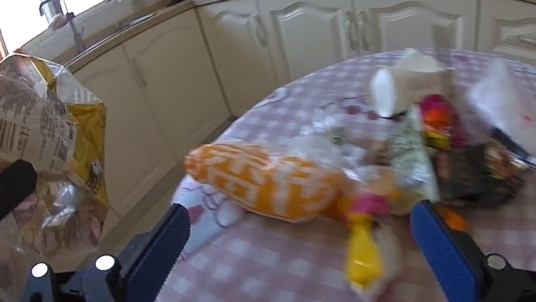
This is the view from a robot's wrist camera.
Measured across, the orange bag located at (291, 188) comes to 2 inches.
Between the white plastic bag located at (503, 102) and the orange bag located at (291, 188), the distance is 8 inches.
